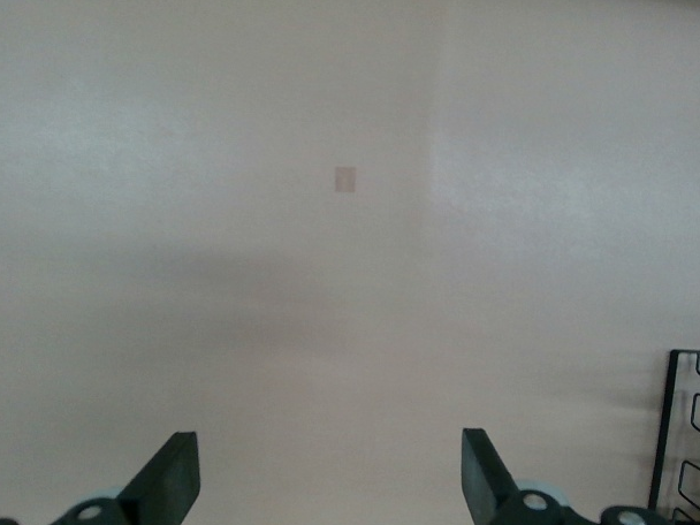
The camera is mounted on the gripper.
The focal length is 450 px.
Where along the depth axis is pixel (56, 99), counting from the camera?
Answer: 21.7 inches
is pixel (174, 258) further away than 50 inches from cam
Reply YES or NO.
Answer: NO
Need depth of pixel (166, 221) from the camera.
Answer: 21.9 inches
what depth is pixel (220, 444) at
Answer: 22.8 inches
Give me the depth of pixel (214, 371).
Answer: 22.4 inches
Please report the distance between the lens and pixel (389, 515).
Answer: 22.6 inches
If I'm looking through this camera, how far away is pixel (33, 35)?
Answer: 21.5 inches
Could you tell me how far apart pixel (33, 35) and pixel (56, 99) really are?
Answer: 3.0 inches
